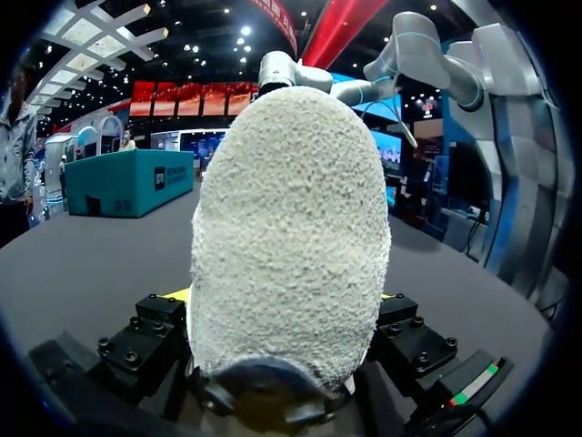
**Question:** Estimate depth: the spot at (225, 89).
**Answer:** 4.330 meters

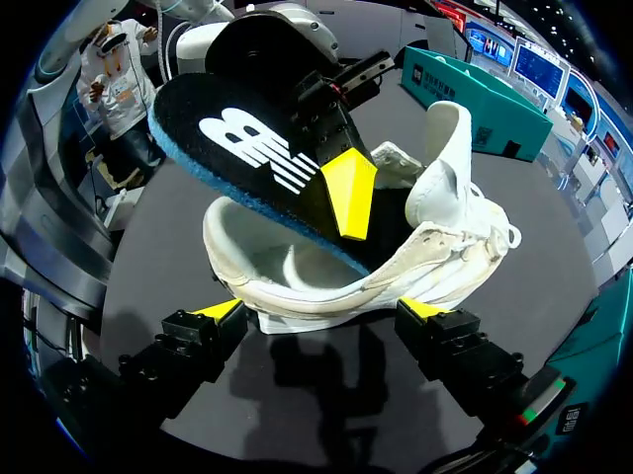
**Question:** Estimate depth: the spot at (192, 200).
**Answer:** 0.264 meters

